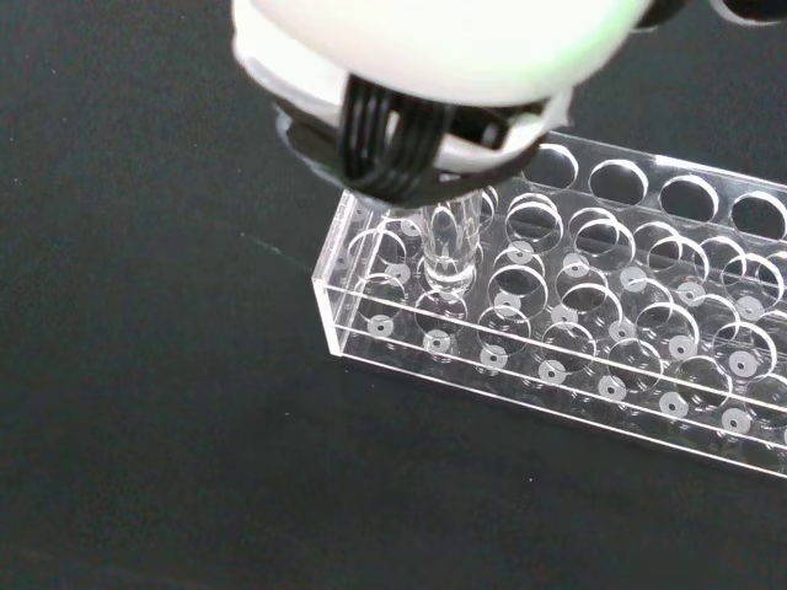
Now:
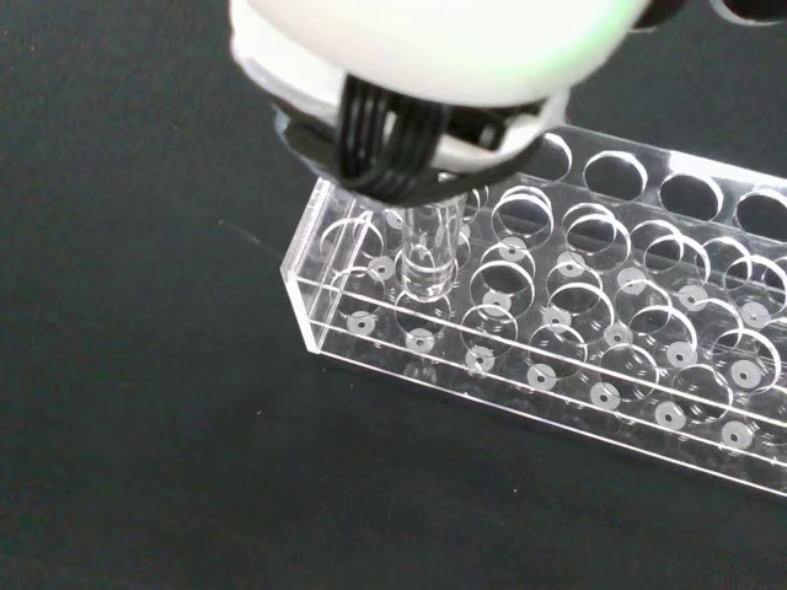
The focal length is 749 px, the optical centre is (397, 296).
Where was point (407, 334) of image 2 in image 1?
[425, 335]
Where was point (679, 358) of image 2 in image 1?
[680, 350]
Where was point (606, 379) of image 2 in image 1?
[614, 372]
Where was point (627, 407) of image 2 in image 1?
[634, 398]
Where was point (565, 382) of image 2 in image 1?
[575, 376]
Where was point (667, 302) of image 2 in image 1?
[668, 299]
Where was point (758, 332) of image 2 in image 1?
[754, 324]
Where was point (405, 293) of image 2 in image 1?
[424, 296]
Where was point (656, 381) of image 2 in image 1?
[661, 372]
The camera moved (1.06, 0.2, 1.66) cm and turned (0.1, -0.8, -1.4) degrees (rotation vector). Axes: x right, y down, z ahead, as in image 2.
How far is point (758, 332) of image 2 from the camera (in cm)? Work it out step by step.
Match in image 1: (754, 324)
Lens distortion: small
Without the rotation = (754, 324) rotated by (-0.1, 0.8, 1.4) degrees = (766, 334)
Disparity in x = 766 - 758 = 8 px, too small to triangulate
Estimated depth ~ 28.2 cm
